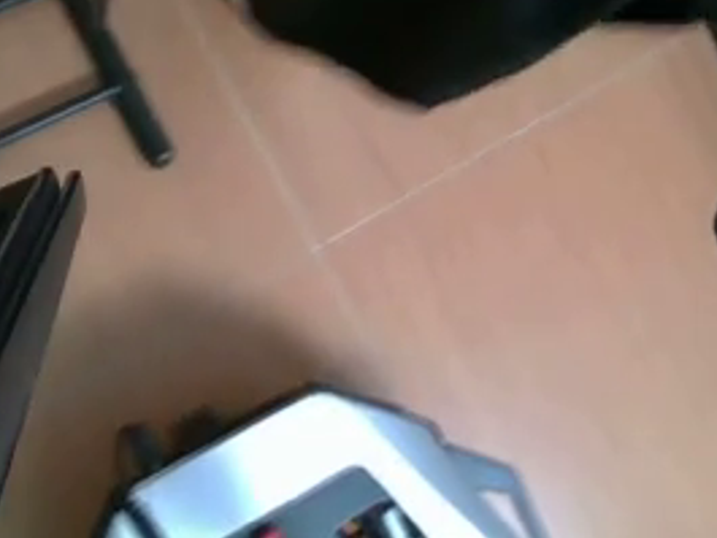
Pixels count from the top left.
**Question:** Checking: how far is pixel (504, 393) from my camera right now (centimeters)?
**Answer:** 137.1 cm

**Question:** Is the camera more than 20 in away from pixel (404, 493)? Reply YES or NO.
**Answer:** YES

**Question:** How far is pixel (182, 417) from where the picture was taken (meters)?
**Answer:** 1.208 m

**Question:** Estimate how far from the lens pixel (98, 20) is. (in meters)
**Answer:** 1.132 m

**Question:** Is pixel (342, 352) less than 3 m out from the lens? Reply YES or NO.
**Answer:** YES

